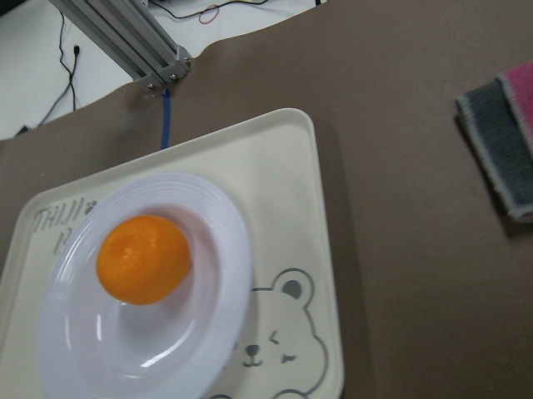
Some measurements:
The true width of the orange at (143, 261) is 7.7 cm.
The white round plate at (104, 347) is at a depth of 35.4 cm.
